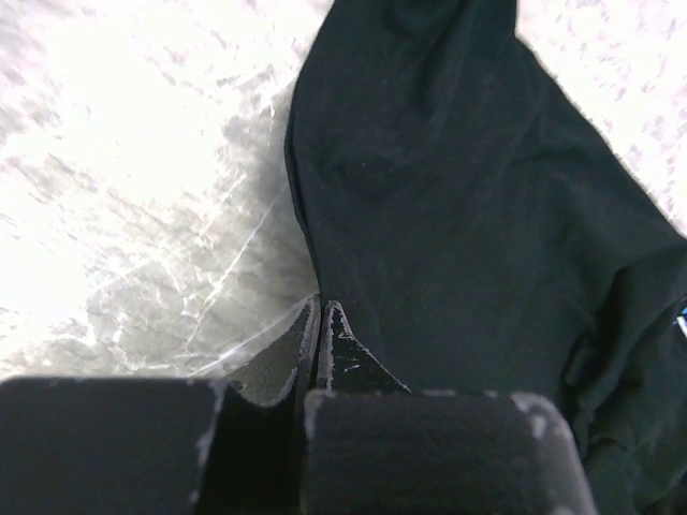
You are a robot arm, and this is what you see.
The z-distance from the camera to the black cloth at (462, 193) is 276 mm.
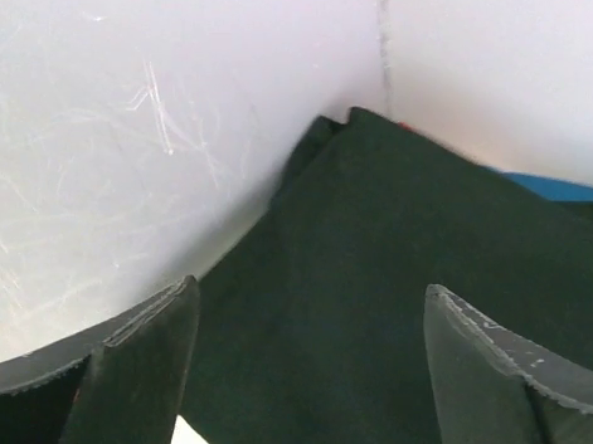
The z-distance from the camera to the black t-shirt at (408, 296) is 278 mm.
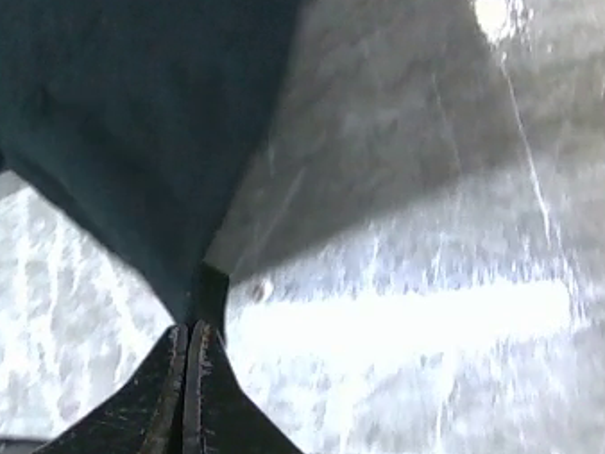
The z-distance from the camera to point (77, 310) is 364 mm.
